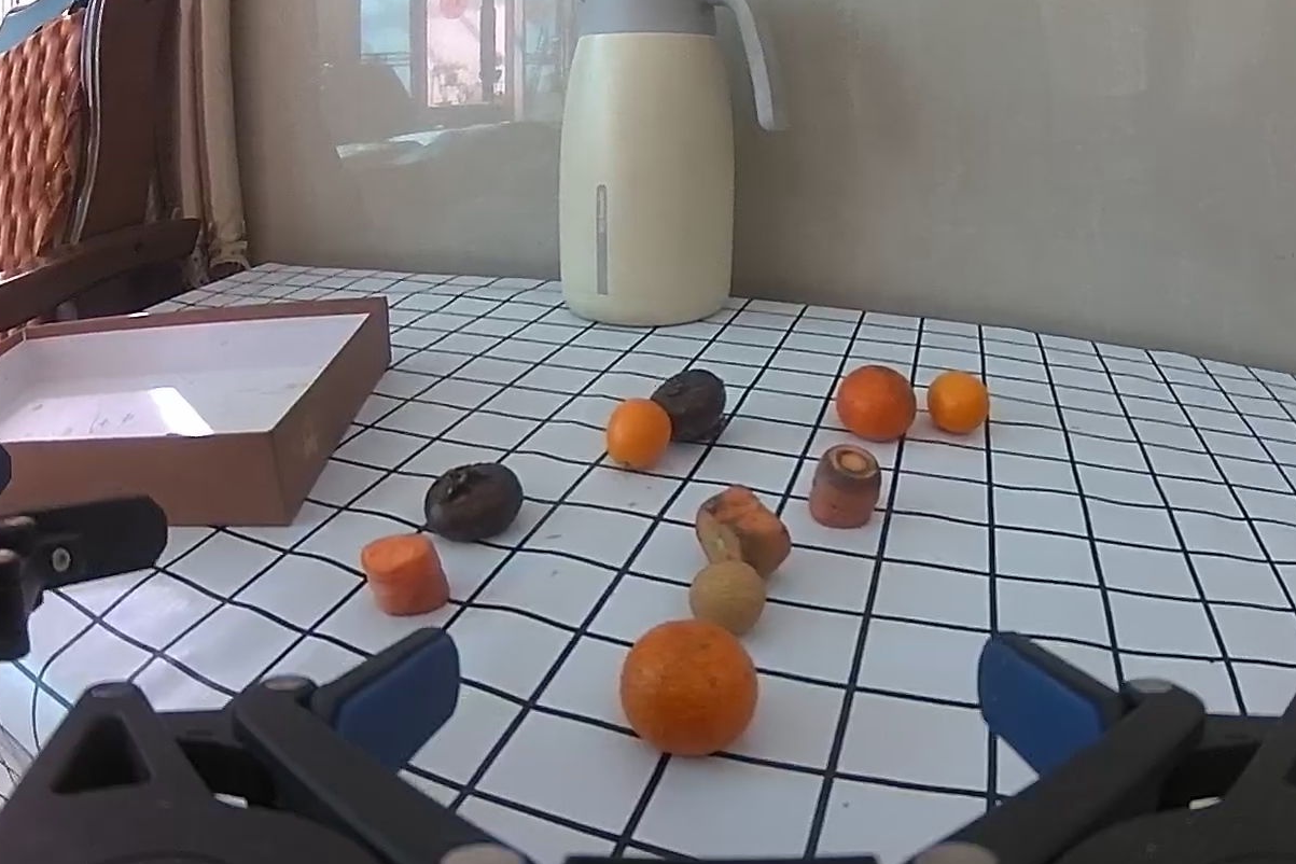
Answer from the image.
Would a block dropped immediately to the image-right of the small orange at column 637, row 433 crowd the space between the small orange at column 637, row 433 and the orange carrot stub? No.
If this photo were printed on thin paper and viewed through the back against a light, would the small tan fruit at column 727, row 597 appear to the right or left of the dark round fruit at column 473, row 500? Left.
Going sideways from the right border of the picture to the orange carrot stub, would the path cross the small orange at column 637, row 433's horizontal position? Yes.
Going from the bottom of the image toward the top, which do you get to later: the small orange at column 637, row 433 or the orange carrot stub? The small orange.
